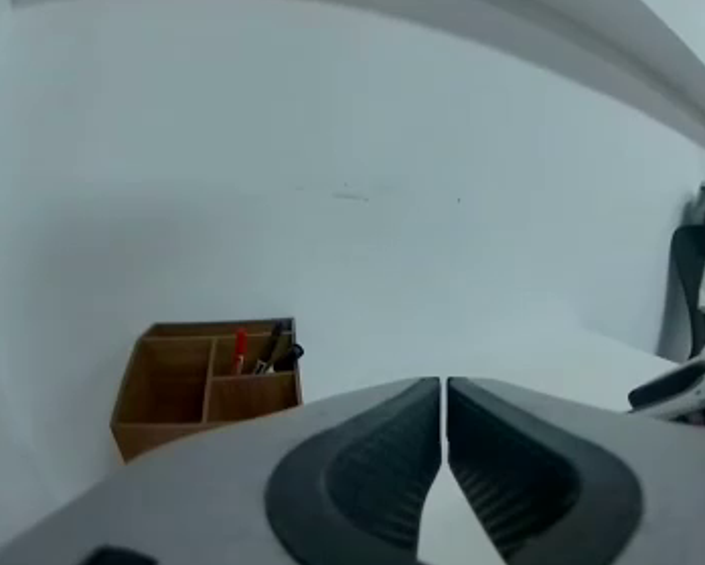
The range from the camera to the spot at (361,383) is 49.1 centimetres.
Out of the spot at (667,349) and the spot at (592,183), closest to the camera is the spot at (592,183).
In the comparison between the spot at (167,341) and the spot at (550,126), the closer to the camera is the spot at (167,341).
